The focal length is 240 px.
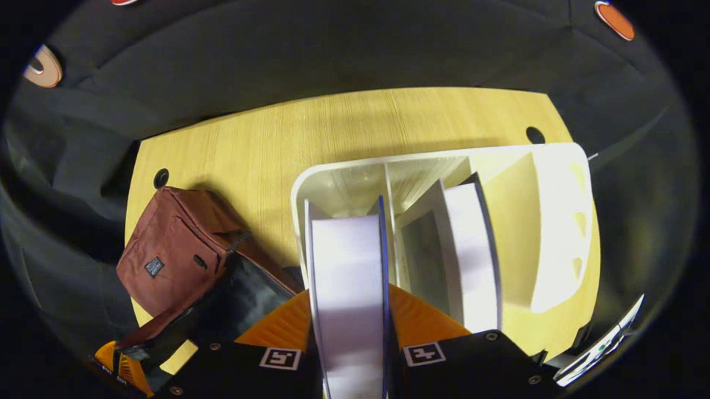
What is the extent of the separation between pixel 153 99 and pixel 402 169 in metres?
0.43

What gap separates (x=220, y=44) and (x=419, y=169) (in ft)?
0.98

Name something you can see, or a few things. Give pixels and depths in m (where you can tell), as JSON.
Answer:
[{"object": "white bookshelf", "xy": [554, 227]}, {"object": "wooden table", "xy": [325, 132], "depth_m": 0.420}]

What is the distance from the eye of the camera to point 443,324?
92 mm

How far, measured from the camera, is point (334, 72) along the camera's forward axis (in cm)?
33.3

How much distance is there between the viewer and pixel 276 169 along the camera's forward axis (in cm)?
40.7

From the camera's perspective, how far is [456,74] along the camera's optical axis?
36.6cm

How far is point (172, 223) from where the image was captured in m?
0.28

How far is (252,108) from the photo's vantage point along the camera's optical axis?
433mm

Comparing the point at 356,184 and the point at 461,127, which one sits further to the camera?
the point at 461,127

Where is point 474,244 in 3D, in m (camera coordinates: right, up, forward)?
(0.083, -0.036, 0.149)

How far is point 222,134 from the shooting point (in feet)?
1.41

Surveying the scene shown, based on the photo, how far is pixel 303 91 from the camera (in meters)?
0.39

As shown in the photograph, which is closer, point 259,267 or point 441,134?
point 259,267

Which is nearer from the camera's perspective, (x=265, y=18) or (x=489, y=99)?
(x=265, y=18)

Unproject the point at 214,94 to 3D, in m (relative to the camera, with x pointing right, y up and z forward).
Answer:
(-0.248, 0.210, 0.332)

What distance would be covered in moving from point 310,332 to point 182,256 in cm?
29.7

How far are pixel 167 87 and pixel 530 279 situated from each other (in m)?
0.61
